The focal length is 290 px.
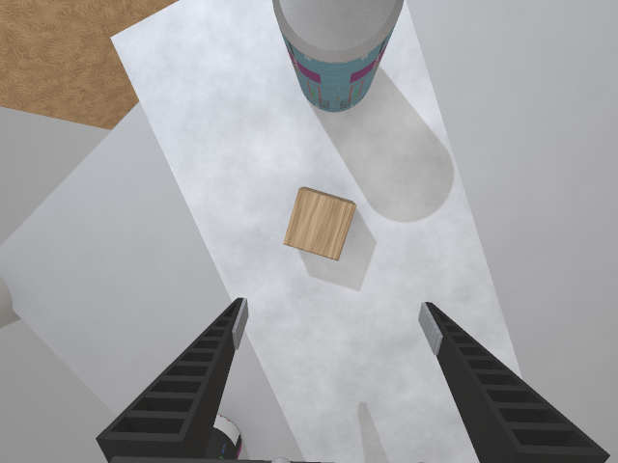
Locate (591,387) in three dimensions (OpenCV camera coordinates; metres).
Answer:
(0.289, 0.160, 0.292)

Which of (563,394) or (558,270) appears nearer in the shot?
(558,270)

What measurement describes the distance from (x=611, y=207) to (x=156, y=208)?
0.433 m

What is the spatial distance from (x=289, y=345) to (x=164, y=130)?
0.255 m

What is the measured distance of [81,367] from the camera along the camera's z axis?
1.112ft

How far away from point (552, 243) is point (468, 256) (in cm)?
7.6

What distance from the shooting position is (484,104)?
0.825 feet

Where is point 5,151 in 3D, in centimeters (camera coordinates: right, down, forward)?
(-131.5, -34.5, 123.5)

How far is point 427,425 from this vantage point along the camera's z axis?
1.032 feet

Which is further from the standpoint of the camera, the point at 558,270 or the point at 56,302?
the point at 56,302

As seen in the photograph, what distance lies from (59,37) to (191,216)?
0.492 metres

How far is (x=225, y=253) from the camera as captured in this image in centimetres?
29.6

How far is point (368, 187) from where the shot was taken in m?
0.272

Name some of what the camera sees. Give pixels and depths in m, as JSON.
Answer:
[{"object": "can", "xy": [336, 45], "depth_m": 0.142}, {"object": "block", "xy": [320, 223], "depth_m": 0.234}]

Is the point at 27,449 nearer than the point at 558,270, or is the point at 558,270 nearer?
the point at 558,270

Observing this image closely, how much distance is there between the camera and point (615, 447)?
0.302 metres

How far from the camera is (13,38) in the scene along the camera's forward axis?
0.449 metres

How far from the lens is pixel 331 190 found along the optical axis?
0.904 ft
